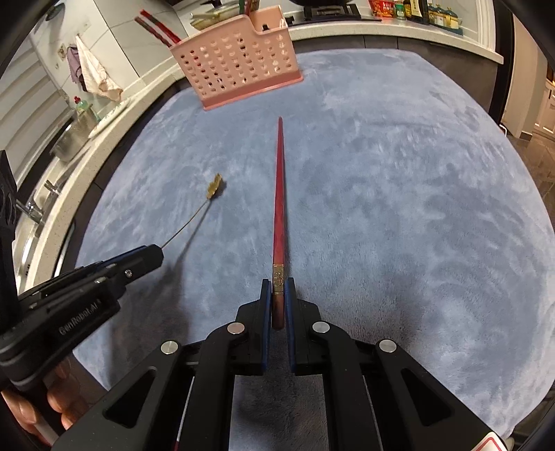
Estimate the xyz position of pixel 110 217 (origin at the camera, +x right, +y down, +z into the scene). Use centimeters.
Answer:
(-26.8, -2.5, 26.6)

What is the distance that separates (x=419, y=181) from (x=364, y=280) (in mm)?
100

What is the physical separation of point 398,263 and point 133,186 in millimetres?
359

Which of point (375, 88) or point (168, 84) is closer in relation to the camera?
point (375, 88)

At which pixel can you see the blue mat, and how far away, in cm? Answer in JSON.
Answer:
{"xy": [416, 208], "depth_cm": 14.1}

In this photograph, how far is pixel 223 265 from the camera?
16.6 cm

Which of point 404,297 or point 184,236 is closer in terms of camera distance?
point 404,297

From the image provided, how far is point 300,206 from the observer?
17.2 centimetres

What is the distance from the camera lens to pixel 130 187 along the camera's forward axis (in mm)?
283

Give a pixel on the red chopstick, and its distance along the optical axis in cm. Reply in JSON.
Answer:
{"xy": [278, 208], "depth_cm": 16.6}

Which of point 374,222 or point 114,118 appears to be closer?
point 374,222

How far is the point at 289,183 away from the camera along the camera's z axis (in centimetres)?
18.7

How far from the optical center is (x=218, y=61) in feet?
0.807

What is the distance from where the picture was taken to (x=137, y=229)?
225 mm

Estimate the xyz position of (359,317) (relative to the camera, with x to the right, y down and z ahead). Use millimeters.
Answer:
(50, 52, 120)

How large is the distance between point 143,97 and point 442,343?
78.3cm

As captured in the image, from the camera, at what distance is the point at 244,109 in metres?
0.286

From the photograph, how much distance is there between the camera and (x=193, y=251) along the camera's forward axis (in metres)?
0.181

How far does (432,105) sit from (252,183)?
0.856 ft
